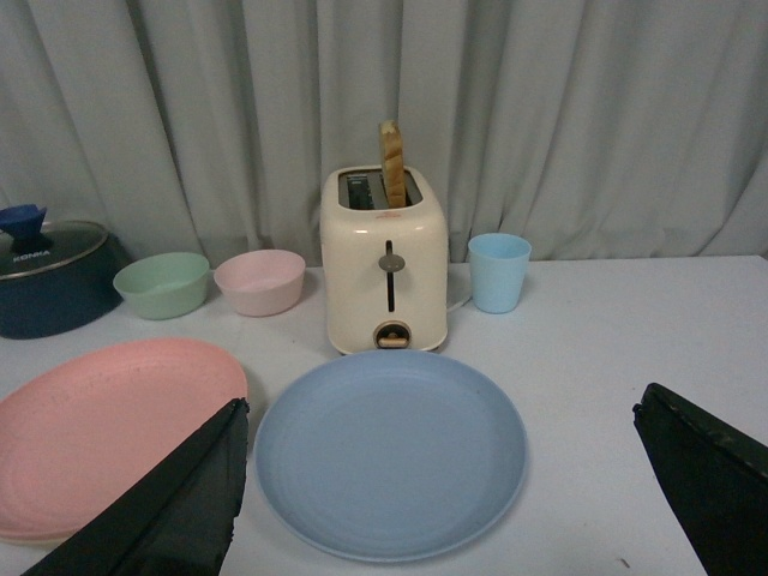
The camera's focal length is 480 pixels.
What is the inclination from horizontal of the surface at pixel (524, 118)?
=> 83°.
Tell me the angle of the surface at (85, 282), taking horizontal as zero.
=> 88°.
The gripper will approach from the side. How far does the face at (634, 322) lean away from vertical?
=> 90°.
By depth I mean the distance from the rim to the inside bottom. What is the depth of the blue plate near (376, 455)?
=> 20 millimetres.
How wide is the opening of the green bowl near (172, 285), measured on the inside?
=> 105 millimetres.
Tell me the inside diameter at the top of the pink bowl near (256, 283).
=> 110 millimetres.
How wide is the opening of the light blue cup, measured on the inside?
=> 76 millimetres.
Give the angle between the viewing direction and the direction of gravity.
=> 60°.
